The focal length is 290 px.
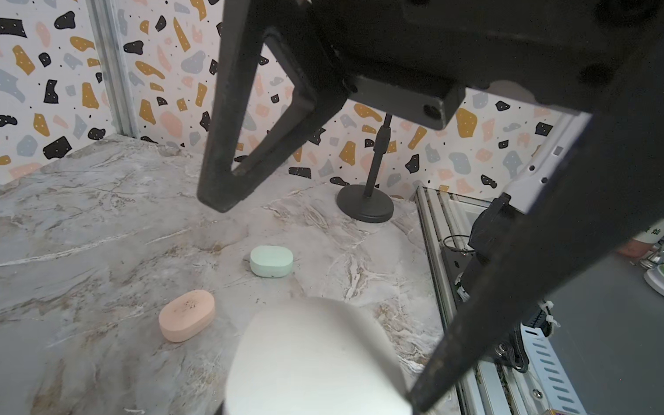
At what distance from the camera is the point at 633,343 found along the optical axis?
1.413 ft

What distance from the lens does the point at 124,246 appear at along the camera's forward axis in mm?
394

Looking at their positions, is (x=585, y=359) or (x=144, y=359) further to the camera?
(x=585, y=359)

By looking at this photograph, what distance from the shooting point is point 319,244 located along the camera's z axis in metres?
0.48

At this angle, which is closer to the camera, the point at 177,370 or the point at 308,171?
the point at 177,370

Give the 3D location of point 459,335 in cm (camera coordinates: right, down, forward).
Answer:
(2.4, 2.3, 5.6)

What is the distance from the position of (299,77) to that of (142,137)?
786 millimetres

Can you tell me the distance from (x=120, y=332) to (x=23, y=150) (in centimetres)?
44.1

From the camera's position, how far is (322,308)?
0.09 metres

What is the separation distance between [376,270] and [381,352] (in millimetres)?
386

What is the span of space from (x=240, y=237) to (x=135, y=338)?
193 millimetres

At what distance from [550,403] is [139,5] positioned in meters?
0.91

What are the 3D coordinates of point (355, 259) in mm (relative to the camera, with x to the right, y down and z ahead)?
(35, 79, 467)

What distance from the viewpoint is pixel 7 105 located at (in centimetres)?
46.2

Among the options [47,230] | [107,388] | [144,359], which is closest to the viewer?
[107,388]

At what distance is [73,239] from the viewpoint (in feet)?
1.27

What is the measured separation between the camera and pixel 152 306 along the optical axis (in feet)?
1.08

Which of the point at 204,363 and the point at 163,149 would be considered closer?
the point at 204,363

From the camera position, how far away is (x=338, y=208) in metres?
0.58

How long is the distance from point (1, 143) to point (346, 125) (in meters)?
0.62

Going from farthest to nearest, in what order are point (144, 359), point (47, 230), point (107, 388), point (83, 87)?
point (83, 87) → point (47, 230) → point (144, 359) → point (107, 388)

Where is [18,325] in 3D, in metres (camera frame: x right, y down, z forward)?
(-0.328, 0.115, 0.278)

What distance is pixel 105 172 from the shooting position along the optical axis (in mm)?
532
